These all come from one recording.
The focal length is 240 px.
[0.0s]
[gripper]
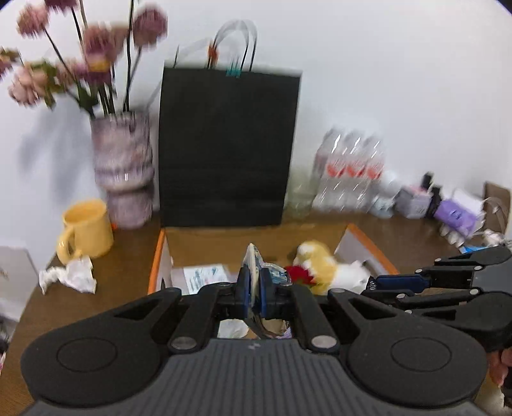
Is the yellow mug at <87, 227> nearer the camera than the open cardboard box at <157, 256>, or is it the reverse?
The open cardboard box
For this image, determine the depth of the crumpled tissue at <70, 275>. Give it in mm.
300 millimetres
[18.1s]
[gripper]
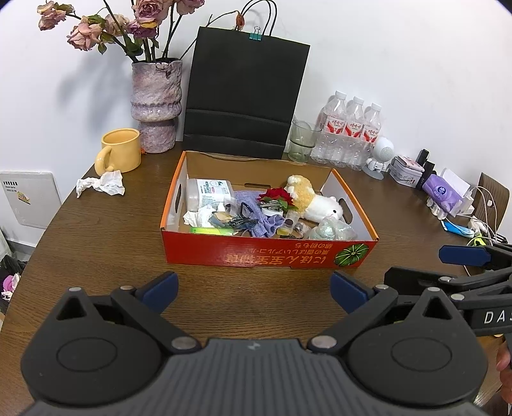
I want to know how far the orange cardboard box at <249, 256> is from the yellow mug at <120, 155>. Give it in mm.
368 millimetres
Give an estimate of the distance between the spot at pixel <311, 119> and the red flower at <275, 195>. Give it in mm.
376 millimetres
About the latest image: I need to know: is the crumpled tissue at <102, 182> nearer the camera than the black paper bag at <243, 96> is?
Yes
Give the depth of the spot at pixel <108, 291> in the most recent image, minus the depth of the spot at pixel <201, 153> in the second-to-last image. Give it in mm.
-148 millimetres
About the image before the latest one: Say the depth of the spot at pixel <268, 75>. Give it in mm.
381 millimetres
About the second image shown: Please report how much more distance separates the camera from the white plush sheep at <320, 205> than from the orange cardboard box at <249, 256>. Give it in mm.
106 millimetres
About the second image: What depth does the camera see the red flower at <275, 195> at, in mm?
420 millimetres
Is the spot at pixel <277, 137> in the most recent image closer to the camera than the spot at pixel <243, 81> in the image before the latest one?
No
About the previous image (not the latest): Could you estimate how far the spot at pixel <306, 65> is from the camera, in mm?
472 millimetres
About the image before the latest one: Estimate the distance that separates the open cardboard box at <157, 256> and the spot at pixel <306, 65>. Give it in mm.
506 millimetres
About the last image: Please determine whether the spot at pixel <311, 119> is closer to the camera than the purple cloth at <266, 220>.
No
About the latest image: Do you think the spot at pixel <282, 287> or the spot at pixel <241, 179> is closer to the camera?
The spot at pixel <282, 287>
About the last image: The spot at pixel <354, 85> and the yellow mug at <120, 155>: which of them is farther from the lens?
The spot at pixel <354, 85>
